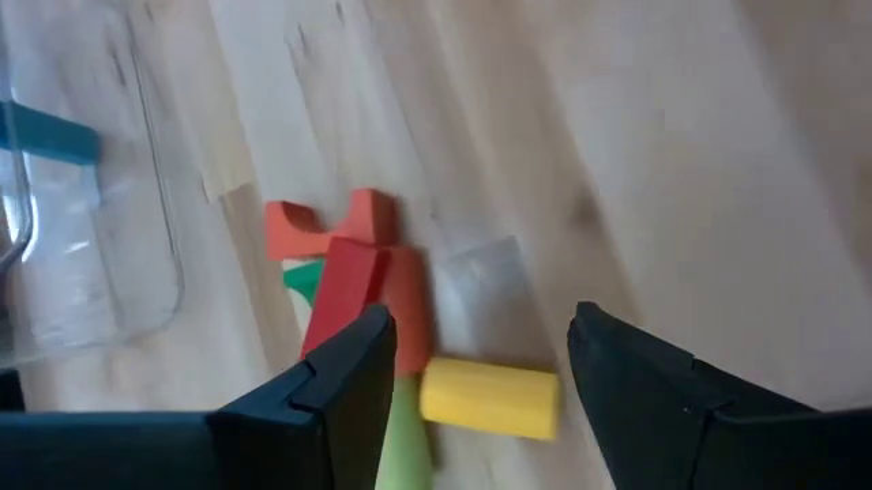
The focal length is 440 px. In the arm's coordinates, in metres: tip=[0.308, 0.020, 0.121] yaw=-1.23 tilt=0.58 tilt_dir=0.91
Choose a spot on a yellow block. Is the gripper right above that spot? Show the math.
Yellow block: pixel (492, 399)
Going straight down, the gripper lands at: (540, 316)
Error right in the picture ≈ -0.019 m
Error up in the picture ≈ -0.036 m
Picture right, in the arm's axes = (cos(yaw), sin(yaw)) = (cos(-1.23), sin(-1.23)) = (0.334, -0.942)
Picture up, in the arm's axes = (-sin(yaw), cos(yaw)) = (0.942, 0.334)
Move = error right × picture right + error up × picture up = -0.019 × (0.334, -0.942) + (-0.036) × (0.942, 0.334) = (-0.040, 0.006) m
Target = tip + move = (0.308, 0.020) + (-0.040, 0.006) = (0.268, 0.026) m
Distance to move = √((-0.040)² + 0.006²) = 0.040 m
Lined up (within 0.02 m)? 0.040 ≥ 0.02, so no
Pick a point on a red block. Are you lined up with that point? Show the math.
Red block: pixel (352, 276)
Going straight down, the gripper lands at: (540, 316)
Error right in the picture ≈ -0.075 m
Error up in the picture ≈ 0.018 m
Picture right, in the arm's axes = (cos(yaw), sin(yaw)) = (cos(-1.23), sin(-1.23)) = (0.334, -0.942)
Picture up, in the arm's axes = (-sin(yaw), cos(yaw)) = (0.942, 0.334)
Move = error right × picture right + error up × picture up = -0.075 × (0.334, -0.942) + 0.018 × (0.942, 0.334) = (-0.008, 0.077) m
Target = tip + move = (0.308, 0.020) + (-0.008, 0.077) = (0.300, 0.097) m
Distance to move = √((-0.008)² + 0.077²) = 0.077 m
Lined up (within 0.02 m)? 0.077 ≥ 0.02, so no
